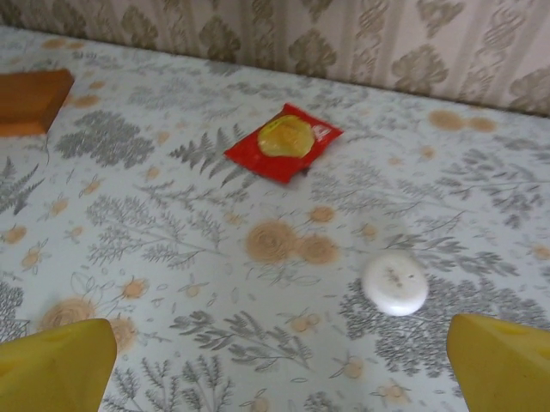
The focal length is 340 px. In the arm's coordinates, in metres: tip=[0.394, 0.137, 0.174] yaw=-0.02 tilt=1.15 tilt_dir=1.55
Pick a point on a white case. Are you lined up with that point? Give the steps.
White case: pixel (394, 284)
Spot straight below the gripper: below the image
Error right in the image ≈ 0.083 m
Error up in the image ≈ 0.083 m
Image right, in the arm's axes = (cos(yaw), sin(yaw)) = (cos(-0.02), sin(-0.02)) = (1.000, -0.020)
Image up, in the arm's axes = (-sin(yaw), cos(yaw)) = (0.020, 1.000)
Move = error right × image right + error up × image up = 0.083 × (1.000, -0.020) + 0.083 × (0.020, 1.000) = (0.085, 0.081) m
Target = tip + move = (0.394, 0.137) + (0.085, 0.081) = (0.479, 0.218) m
Distance to move = √(0.085² + 0.081²) = 0.117 m
Lined up (within 0.02 m)? 0.117 ≥ 0.02, so no
